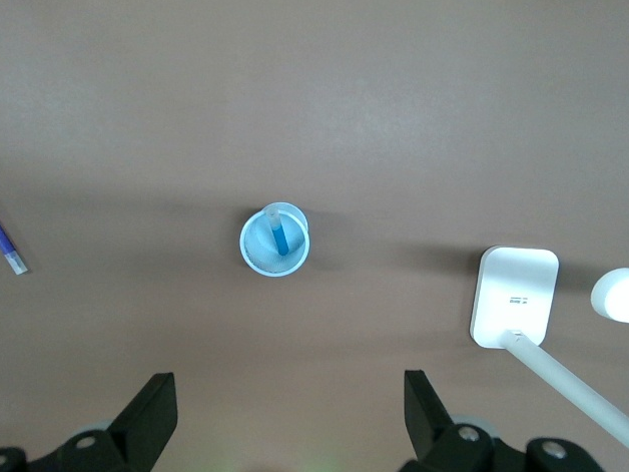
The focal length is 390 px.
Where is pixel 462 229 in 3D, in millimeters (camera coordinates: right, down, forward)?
(227, -9, 593)

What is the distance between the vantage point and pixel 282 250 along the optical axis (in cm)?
57.9

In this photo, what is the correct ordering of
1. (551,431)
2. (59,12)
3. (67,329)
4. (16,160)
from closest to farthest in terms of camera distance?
(59,12) → (16,160) → (67,329) → (551,431)

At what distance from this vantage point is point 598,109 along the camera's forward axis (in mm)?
556

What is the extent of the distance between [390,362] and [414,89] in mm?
427

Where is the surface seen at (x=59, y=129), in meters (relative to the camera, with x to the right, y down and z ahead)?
(-0.371, -0.155, 0.560)

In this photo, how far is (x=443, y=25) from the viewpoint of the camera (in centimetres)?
53.2

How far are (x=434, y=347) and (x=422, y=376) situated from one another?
534 millimetres

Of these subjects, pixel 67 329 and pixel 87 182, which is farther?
pixel 67 329

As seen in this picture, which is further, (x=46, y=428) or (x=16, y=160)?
(x=46, y=428)

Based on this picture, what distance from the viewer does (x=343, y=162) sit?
571mm

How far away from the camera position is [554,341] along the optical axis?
0.63m

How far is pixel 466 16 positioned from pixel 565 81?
0.17 meters

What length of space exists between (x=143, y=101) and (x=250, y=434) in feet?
1.85

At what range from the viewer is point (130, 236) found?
593 mm

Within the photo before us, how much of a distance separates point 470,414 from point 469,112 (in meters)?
0.50

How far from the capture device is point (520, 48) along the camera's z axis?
53.9 centimetres

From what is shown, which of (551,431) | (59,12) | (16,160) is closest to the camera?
(59,12)

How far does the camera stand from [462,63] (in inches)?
21.37

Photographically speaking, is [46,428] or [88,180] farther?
[46,428]

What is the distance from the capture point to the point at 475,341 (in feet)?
2.01

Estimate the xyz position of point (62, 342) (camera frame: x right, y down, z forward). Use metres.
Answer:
(-0.412, 0.174, 0.630)

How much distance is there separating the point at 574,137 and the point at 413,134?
240mm
